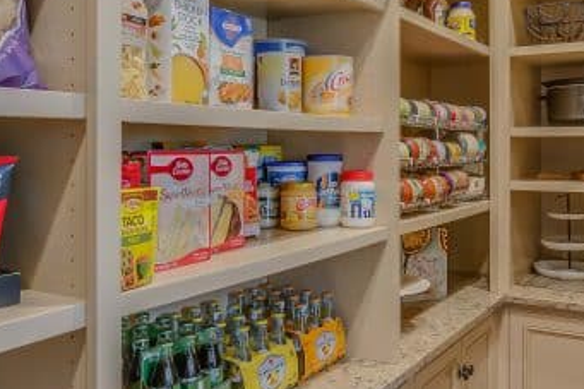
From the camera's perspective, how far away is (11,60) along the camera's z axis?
832mm

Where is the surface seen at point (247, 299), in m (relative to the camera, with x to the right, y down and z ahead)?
(-0.10, 0.23, 1.55)

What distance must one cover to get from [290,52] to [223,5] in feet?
0.77

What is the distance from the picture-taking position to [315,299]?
1707 millimetres

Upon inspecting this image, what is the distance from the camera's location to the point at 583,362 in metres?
2.29

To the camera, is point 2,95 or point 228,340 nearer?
point 2,95

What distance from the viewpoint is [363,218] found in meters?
1.63

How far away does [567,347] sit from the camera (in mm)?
2314

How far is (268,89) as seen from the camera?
1.46 m

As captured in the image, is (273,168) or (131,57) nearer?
(131,57)

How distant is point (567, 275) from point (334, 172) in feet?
4.43

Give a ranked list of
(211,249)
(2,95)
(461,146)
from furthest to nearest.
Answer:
1. (461,146)
2. (211,249)
3. (2,95)

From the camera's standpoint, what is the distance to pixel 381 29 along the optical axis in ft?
5.31

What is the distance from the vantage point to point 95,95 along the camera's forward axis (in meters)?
0.87

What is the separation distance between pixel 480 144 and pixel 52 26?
1.73 meters

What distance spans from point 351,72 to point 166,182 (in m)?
0.64

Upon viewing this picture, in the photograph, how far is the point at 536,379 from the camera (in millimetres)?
2390

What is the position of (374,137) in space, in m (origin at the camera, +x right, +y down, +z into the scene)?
(0.21, -0.15, 1.67)

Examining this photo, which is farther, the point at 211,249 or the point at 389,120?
the point at 389,120

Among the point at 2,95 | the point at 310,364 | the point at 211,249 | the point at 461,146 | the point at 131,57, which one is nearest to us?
the point at 2,95

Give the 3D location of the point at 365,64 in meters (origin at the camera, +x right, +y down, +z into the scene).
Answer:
(0.19, -0.33, 1.64)

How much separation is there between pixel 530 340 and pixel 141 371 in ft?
5.43

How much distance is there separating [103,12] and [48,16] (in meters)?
0.09
